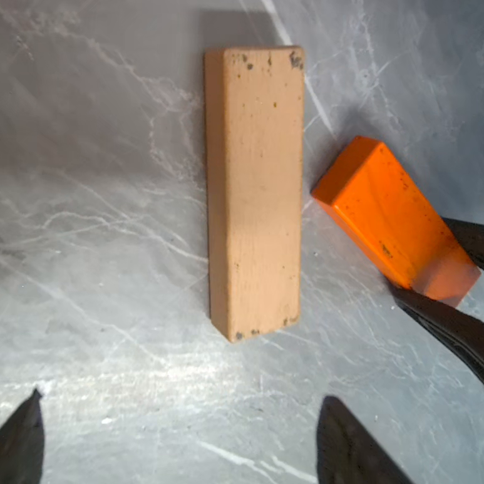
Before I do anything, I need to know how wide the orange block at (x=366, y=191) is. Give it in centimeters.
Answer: approx. 3.2 centimeters
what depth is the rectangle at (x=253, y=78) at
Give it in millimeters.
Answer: approx. 126 millimeters
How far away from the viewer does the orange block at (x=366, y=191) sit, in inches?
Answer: approx. 6.2 inches
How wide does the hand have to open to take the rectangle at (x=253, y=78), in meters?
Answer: approx. 0.032 meters
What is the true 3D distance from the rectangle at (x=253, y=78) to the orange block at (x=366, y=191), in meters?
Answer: approx. 0.064 meters
